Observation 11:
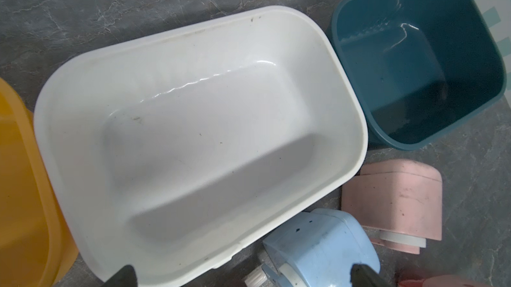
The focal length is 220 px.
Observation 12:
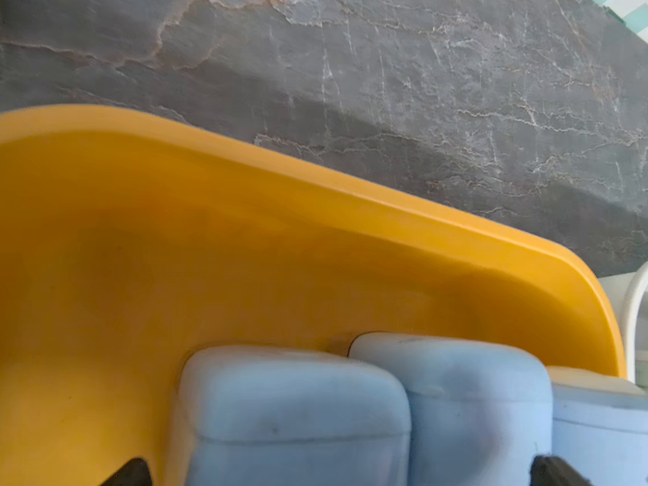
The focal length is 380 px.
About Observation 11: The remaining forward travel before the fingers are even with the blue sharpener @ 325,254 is 4.8 cm.
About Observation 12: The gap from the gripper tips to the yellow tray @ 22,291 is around 11.5 cm.
